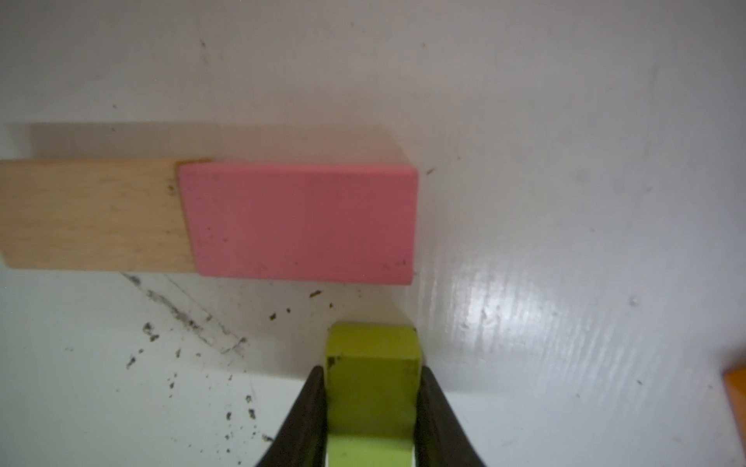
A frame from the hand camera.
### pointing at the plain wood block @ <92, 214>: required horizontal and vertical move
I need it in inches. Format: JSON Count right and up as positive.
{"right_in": -3.0, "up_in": 2.4}

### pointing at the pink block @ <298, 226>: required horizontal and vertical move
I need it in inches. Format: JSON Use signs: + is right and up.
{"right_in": -0.7, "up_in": 2.3}

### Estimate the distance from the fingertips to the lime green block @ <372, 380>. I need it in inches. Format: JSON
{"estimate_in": 0.8}

